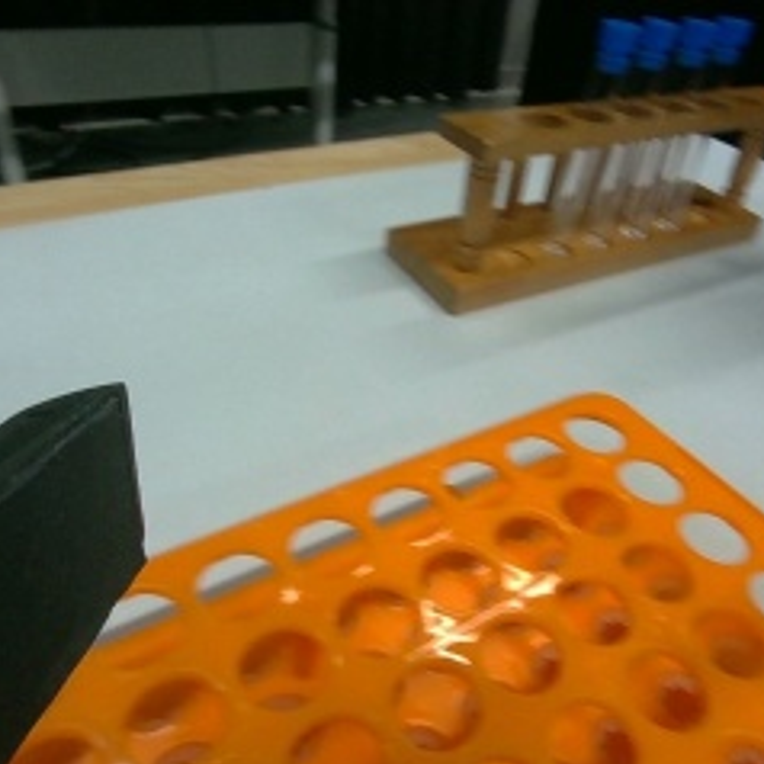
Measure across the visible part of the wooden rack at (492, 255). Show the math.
Physical size ≈ 8.7 cm
Opposite edges: (593, 104), (608, 270)
Size in the image = sqrt((608 - 593)^2 + (270 - 104)^2) = 167 px
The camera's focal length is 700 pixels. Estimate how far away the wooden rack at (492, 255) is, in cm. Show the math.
Distance from the camera = focal length * physical size / size in the image = 700 * 8.7 / 167 = 36.5 cm
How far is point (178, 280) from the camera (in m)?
0.338
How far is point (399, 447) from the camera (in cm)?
26.6
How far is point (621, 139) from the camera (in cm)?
32.9
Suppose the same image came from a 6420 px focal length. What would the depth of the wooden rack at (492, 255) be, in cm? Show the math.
Distance from the camera = focal length * physical size / size in the image = 6420 * 8.7 / 167 = 334.5 cm
